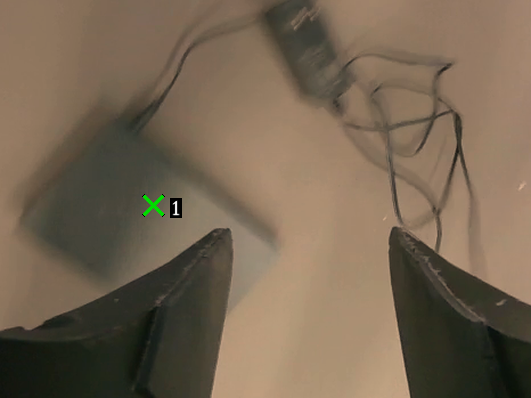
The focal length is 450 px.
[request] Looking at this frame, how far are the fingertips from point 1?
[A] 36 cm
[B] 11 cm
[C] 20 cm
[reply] C
